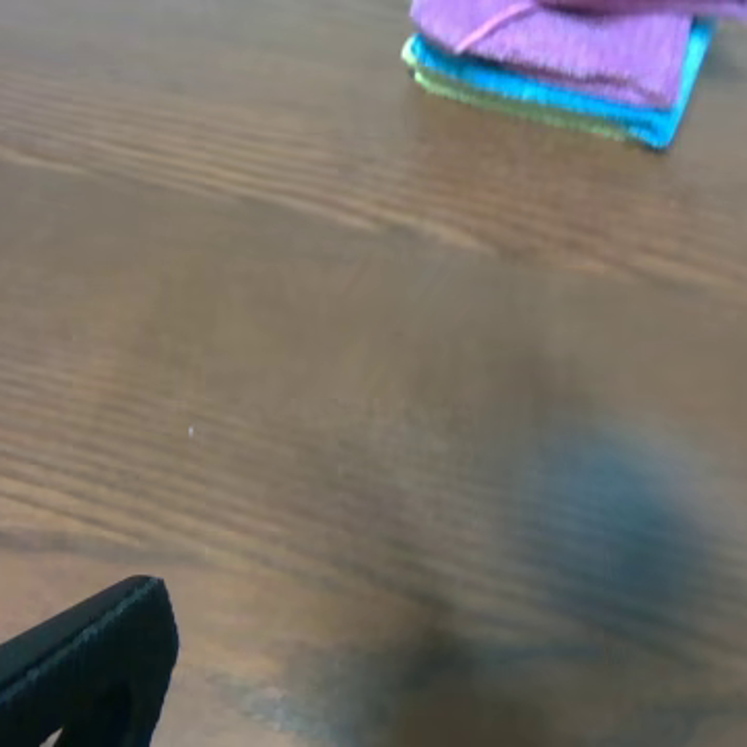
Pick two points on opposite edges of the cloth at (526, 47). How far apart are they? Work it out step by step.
True size ≈ 13.9 cm
Edges: (425, 40), (682, 60)
Size in pixels = sqrt((682 - 425)^2 + (60 - 40)^2) = 258 px
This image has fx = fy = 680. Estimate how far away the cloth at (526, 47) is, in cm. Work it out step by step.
Distance = focal length * true size / size in pixels = 680 * 13.9 / 258 = 36.6 cm
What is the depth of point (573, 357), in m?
0.31
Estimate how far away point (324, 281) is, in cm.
32.1
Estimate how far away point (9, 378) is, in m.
0.28
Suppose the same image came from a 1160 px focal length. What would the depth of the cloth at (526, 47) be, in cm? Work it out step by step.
Distance = focal length * true size / size in pixels = 1160 * 13.9 / 258 = 62.5 cm
